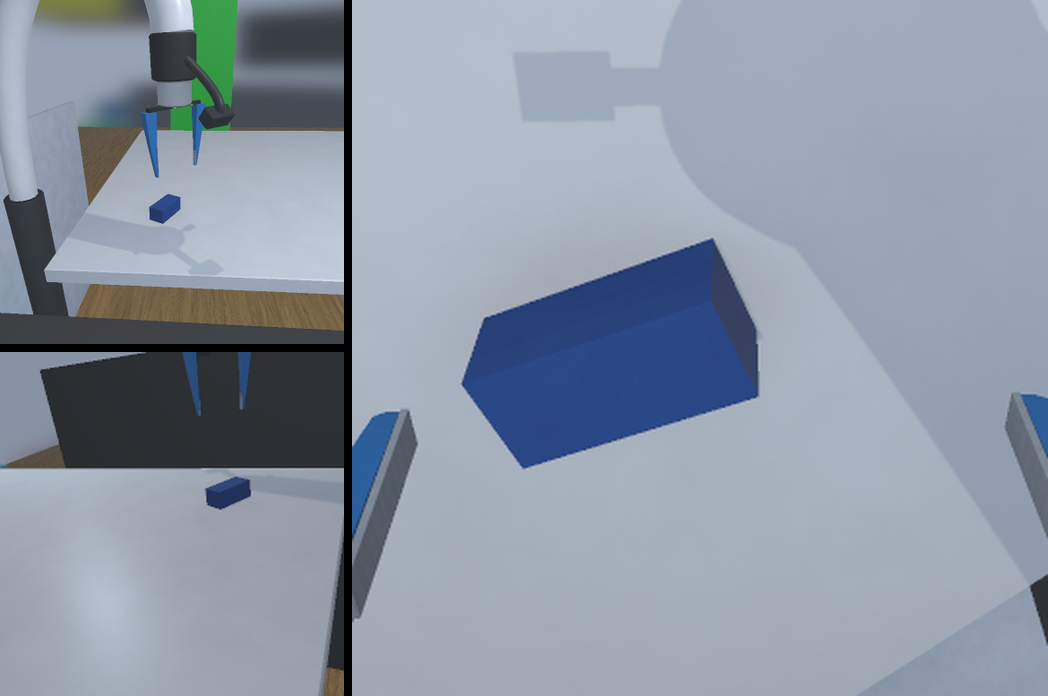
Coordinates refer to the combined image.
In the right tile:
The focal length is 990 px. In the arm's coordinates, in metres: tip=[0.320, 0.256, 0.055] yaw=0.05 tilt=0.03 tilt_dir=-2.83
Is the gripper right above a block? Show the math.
Block: at (616, 356)
Going straight down, the gripper lands at: (720, 47)
Error right in the image: about -0.029 m
Error up in the image: about -0.074 m
Image right, in the arm's axes = (cos(yaw), sin(yaw)) = (cos(0.05), sin(0.05)) = (0.999, 0.050)
Image up, in the arm's axes = (-sin(yaw), cos(yaw)) = (-0.050, 0.999)
Move = error right * image right + error up * image up = -0.029 * (0.999, 0.050) + (-0.074) * (-0.050, 0.999) = (-0.025, -0.075) m
Target = tip + move = (0.320, 0.256) + (-0.025, -0.075) = (0.295, 0.181) m
Length of the move = sqrt((-0.025)^2 + (-0.075)^2) = 0.079 m
Lined up (within 0.02 m)? 0.079 >= 0.02, so no
